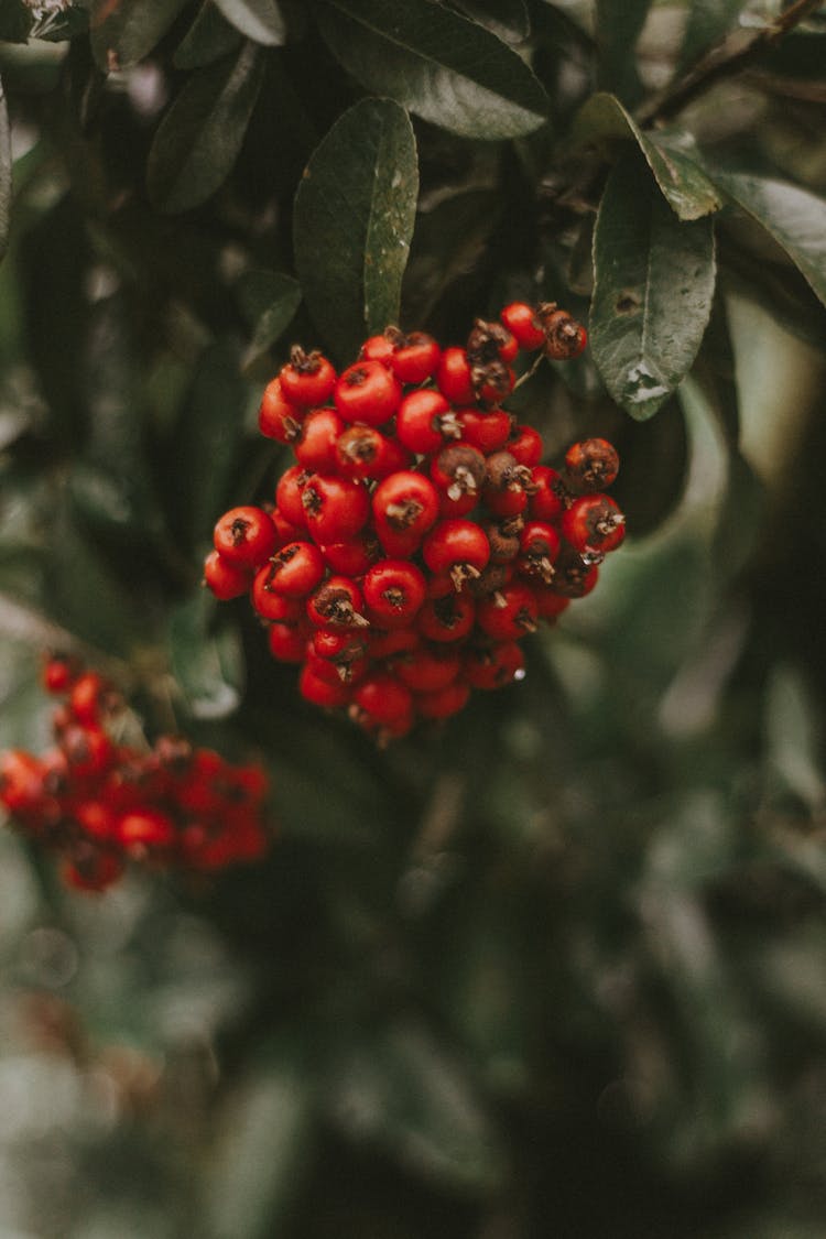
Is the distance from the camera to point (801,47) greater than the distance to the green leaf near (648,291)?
yes
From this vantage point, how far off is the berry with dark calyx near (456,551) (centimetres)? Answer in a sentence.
The berry with dark calyx near (456,551) is at a depth of 15.9 cm.
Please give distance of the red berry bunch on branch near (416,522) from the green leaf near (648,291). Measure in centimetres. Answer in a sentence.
The distance separating the red berry bunch on branch near (416,522) and the green leaf near (648,291) is roughly 3.9 cm.
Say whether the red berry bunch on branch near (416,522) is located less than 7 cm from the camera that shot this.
no
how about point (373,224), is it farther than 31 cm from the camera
no
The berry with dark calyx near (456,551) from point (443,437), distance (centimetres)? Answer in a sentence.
As the crow flies, the berry with dark calyx near (456,551) to point (443,437) is 1.2 cm.
